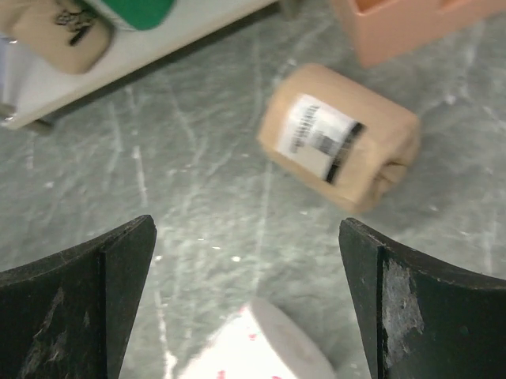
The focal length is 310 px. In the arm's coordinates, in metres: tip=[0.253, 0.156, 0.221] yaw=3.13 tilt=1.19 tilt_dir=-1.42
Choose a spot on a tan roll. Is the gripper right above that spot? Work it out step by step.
Tan roll: at (341, 137)
Going straight down, the gripper lands at: (328, 251)
Error right in the picture ≈ 0.033 m
Error up in the picture ≈ 0.085 m
Picture right, in the arm's axes = (cos(yaw), sin(yaw)) = (cos(3.13), sin(3.13)) = (-1.000, 0.012)
Picture up, in the arm's axes = (-sin(yaw), cos(yaw)) = (-0.012, -1.000)
Move = error right × picture right + error up × picture up = 0.033 × (-1.000, 0.012) + 0.085 × (-0.012, -1.000) = (-0.034, -0.085) m
Goal = tip + move = (0.253, 0.156) + (-0.034, -0.085) = (0.219, 0.071) m
Length of the move = √((-0.034)² + (-0.085)²) = 0.092 m
Lined up (within 0.02 m)? 0.092 ≥ 0.02, so no
